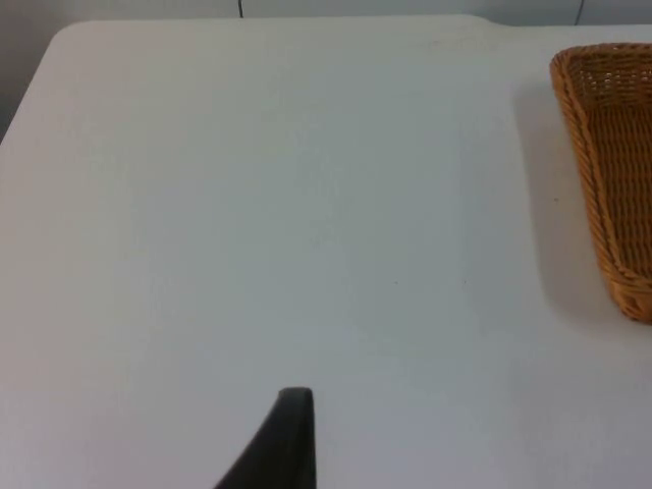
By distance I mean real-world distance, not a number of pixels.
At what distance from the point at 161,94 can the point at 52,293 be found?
0.268 m

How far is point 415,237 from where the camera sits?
20.74 inches

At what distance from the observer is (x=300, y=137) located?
617 millimetres

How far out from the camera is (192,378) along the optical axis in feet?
1.446

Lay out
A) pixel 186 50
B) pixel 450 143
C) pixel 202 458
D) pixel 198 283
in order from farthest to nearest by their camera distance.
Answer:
pixel 186 50 → pixel 450 143 → pixel 198 283 → pixel 202 458

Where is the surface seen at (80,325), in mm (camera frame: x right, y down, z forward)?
(-186, 52, 471)

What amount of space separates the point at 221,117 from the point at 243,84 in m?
0.062

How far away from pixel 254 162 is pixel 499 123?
24.7 centimetres

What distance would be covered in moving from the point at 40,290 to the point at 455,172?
0.369 meters

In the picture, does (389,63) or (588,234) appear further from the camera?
(389,63)

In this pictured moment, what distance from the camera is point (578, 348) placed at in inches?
17.86

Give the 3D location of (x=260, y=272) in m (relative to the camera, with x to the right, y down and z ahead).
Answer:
(-0.056, 0.013, 0.503)

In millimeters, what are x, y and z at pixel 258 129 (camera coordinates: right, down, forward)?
(-72, -126, 625)

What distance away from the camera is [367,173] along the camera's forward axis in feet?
1.904

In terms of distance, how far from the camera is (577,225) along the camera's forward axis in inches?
21.02

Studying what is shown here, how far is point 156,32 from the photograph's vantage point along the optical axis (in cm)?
74.9

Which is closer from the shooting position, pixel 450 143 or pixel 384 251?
pixel 384 251

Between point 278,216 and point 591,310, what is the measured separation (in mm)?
263

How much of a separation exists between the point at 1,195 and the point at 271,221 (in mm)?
246

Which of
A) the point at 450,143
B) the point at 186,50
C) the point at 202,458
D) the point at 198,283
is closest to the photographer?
the point at 202,458

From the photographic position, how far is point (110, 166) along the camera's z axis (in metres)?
0.590

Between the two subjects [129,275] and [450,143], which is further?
[450,143]

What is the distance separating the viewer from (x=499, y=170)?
58.1 cm
